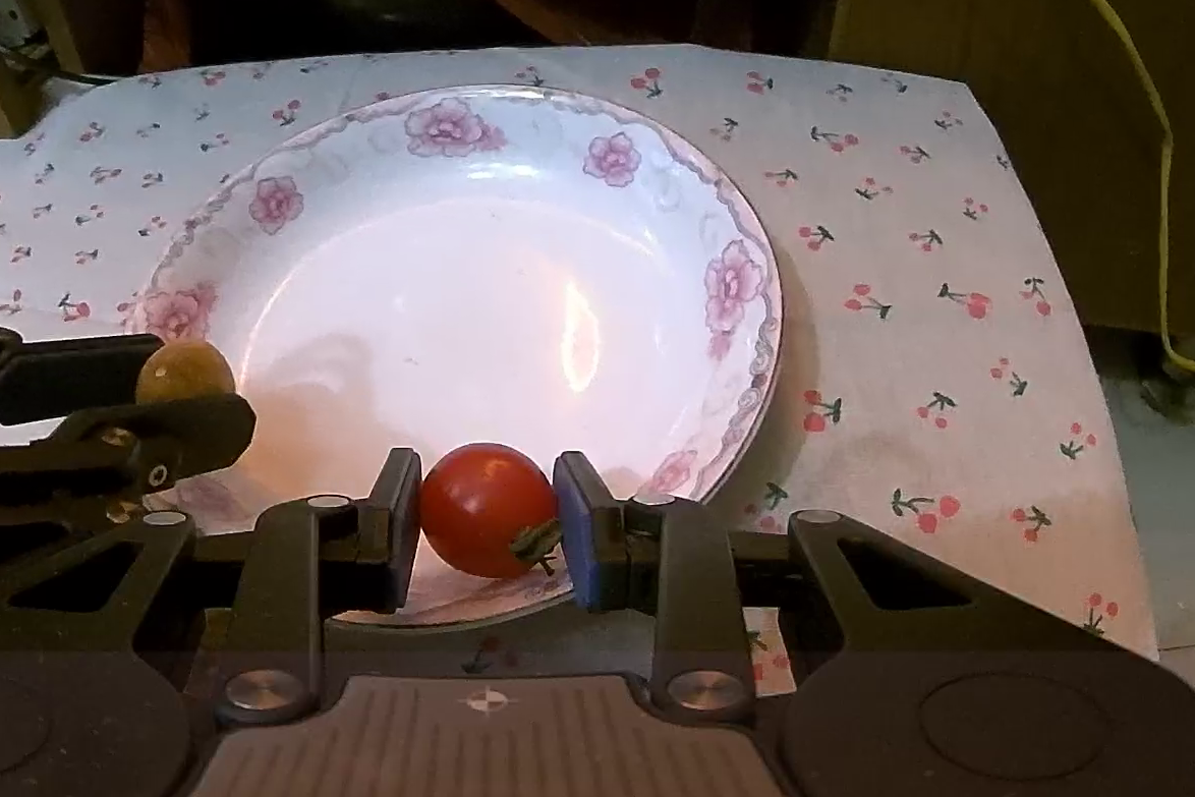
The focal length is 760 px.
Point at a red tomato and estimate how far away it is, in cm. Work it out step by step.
Location: (482, 494)
Opposite edges: (455, 567), (514, 450)
Size in the image = √((514 - 455)² + (567 - 450)²) = 131 px
Actual size ≈ 2.4 cm
Distance from the camera = focal length · actual size / size in the image = 760 · 2.4 / 131 = 13.9 cm
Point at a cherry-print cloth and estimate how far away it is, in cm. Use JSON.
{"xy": [941, 411], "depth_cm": 18.5}
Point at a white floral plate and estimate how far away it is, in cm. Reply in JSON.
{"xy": [527, 269], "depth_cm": 23.3}
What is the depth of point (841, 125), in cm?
27.1
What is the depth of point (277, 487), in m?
0.194
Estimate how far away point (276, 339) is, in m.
0.229
